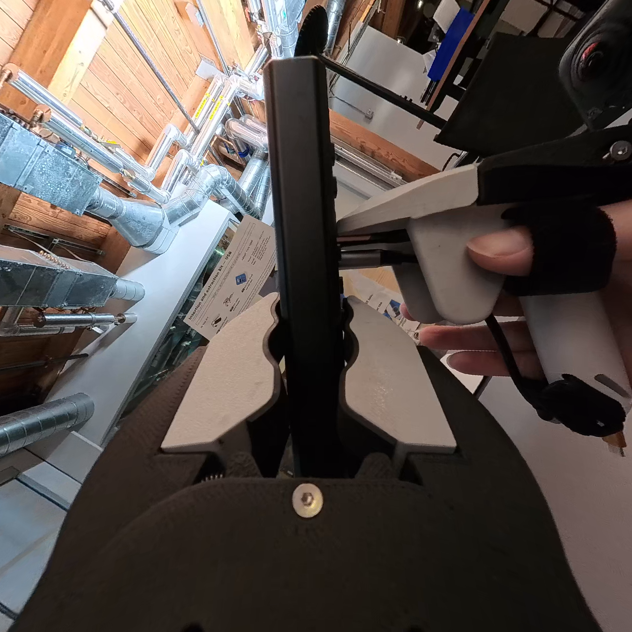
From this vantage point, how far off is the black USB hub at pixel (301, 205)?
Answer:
about 0.3 feet
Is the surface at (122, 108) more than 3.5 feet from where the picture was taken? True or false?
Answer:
true
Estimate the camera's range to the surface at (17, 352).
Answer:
about 8.8 feet
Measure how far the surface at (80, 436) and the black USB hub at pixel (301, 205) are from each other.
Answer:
about 12.6 feet
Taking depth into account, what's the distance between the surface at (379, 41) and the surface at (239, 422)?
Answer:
about 21.9 feet
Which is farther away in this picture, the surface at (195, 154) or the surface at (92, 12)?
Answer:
the surface at (195, 154)
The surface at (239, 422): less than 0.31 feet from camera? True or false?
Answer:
true
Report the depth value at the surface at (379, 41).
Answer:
about 15.1 feet
